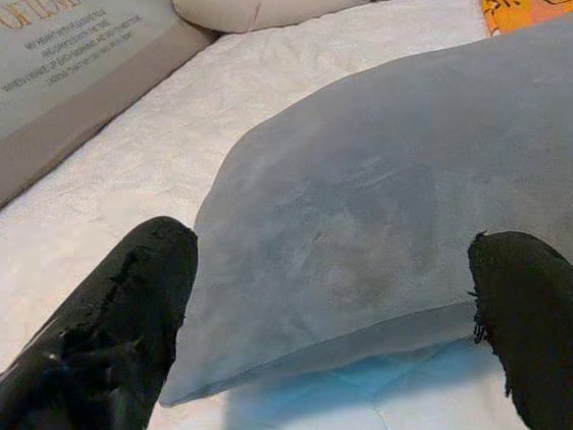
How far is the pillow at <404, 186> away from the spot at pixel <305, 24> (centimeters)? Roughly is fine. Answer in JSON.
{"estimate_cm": 88}
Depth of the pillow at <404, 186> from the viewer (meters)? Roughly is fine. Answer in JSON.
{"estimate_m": 0.20}
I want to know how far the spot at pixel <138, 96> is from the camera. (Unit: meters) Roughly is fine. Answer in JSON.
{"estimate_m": 0.90}
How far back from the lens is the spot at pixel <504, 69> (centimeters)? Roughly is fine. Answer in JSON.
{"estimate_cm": 21}
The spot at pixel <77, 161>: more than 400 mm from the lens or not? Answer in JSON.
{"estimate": true}
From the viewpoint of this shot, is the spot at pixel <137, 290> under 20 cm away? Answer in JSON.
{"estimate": true}
